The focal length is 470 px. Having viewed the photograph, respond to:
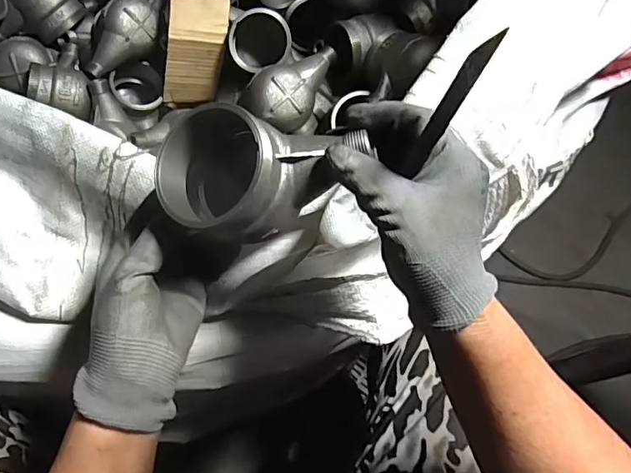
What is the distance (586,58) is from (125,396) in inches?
16.27

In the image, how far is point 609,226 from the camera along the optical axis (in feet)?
4.252

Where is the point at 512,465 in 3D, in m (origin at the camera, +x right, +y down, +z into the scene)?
(0.113, 0.133, 0.313)

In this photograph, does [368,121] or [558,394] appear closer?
[368,121]

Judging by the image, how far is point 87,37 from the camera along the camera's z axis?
0.608 metres

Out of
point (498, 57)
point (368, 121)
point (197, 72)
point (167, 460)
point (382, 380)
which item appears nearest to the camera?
point (368, 121)

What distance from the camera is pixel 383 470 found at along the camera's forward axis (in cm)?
47.3

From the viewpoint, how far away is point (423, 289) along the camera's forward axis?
0.901 ft

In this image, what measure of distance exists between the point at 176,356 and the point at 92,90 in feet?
1.399

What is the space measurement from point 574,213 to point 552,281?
0.591 feet

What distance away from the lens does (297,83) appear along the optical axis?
0.530 m

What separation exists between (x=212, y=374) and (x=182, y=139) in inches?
9.74

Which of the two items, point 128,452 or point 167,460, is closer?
point 128,452

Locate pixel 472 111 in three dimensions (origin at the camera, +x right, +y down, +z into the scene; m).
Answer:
(0.119, -0.099, 0.381)

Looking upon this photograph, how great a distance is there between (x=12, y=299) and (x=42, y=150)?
5.13 inches

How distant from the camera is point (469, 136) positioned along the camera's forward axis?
386 millimetres

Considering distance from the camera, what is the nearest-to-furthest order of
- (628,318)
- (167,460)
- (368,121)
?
(368,121), (167,460), (628,318)

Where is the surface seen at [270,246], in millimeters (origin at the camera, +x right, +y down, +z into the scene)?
(-46, 8, 455)

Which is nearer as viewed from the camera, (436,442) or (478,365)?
(478,365)

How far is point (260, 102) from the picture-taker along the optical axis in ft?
1.768

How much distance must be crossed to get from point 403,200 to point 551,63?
21.1 cm

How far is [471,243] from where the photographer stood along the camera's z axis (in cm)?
27.0

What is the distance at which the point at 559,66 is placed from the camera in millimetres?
384
